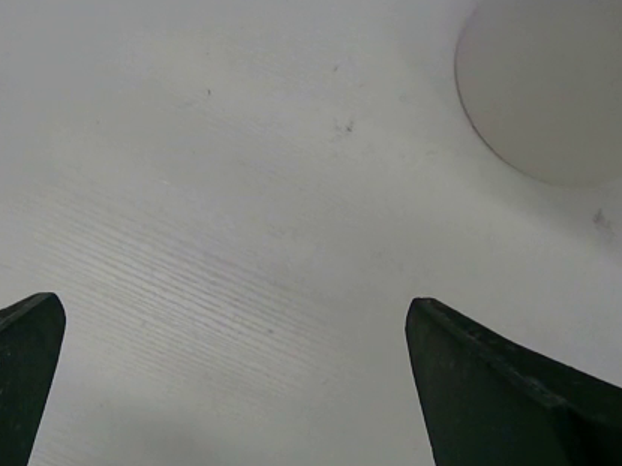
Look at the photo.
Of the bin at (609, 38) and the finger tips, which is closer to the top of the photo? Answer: the bin at (609, 38)
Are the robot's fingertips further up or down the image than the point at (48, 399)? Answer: up
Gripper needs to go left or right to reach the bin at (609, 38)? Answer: right
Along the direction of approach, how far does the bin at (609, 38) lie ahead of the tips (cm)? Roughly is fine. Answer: 16
